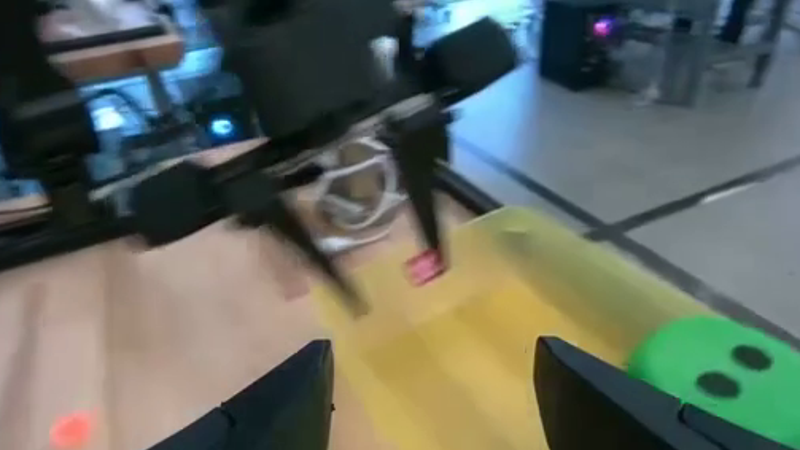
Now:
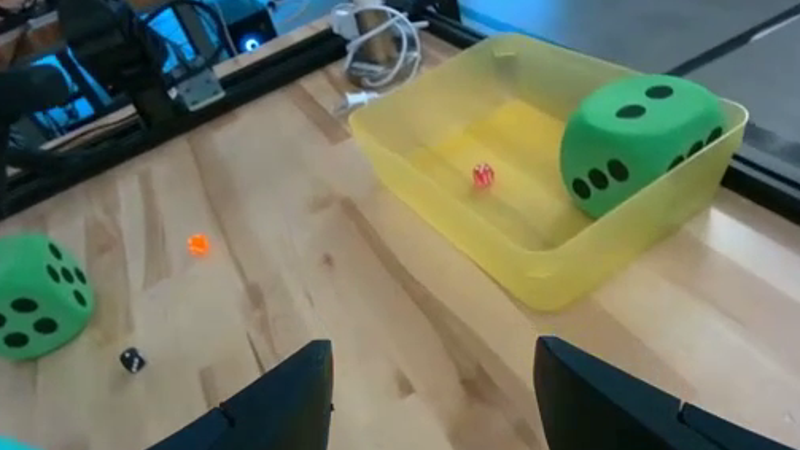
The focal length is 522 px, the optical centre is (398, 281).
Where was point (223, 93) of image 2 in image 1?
hidden
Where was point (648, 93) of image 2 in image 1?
[737, 355]
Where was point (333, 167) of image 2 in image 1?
[282, 333]
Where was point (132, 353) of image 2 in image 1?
out of view
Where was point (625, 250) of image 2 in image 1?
out of view
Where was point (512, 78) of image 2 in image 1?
[520, 257]
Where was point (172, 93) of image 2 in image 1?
[100, 192]
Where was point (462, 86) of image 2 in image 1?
[460, 261]
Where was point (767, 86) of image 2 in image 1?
[718, 249]
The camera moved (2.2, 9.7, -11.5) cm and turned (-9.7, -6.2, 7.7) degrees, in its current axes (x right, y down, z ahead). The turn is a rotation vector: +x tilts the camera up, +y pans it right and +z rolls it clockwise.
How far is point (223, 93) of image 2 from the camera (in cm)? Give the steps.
In image 1: hidden, so can't triangulate
Depth by eye ≈ 68.7 cm
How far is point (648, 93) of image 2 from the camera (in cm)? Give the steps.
In image 1: (737, 355)
Lens distortion: small
With the camera's turn undone = (737, 355) rotated by (9.7, 6.2, -7.7) degrees = (824, 215)
Disparity in x = 824 − 648 = 176 px
Pixels from centre = 824 − 398 = 426 px
Depth = (focal length × move right − pixels from centre × move ahead) ÷ disparity = (522 × 2.2 − 426 × (-11.5)) ÷ 176 = (1148.4 − (-4899)) ÷ 176 = 6047.4 ÷ 176 = 34.4 cm
